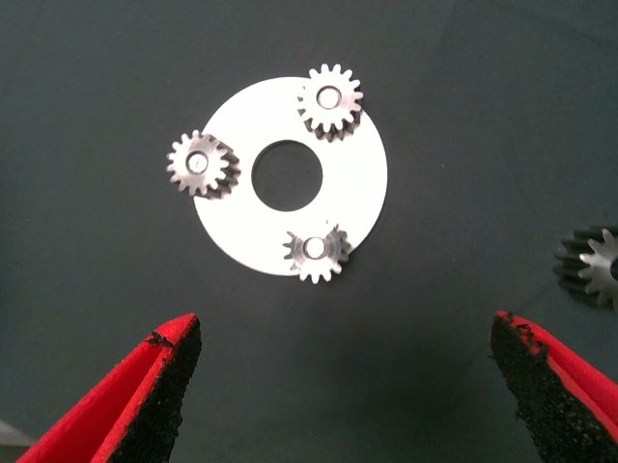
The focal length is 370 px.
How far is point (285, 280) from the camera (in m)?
0.255
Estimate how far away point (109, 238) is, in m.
0.269
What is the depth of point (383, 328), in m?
0.249
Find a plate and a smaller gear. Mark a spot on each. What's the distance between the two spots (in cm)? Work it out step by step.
Plate: pixel (361, 206), depth: about 24.4 cm
Smaller gear: pixel (315, 254), depth: about 24.7 cm
Difference across the image: about 4.4 cm
Depth difference = 24.7 - 24.4 = 0.3 cm
Distance = sqrt(difference across the image^2 + depth difference^2) = sqrt(4.4^2 + 0.3^2) = 4.4 cm
